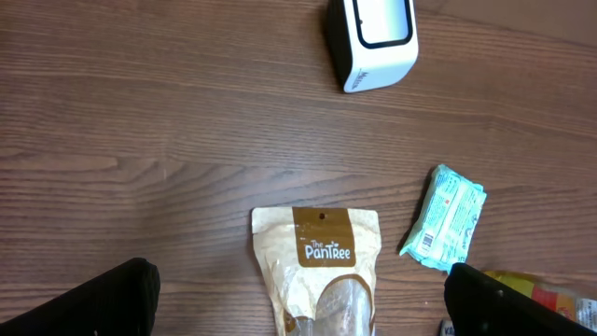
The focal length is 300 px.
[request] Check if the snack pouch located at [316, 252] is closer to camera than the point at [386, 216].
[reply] Yep
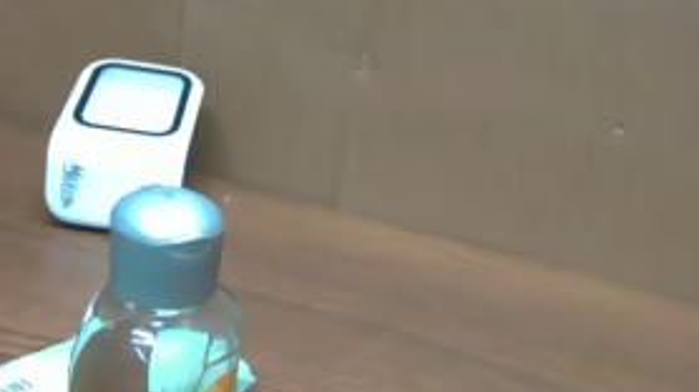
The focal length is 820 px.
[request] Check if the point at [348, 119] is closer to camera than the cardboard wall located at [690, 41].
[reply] Nope
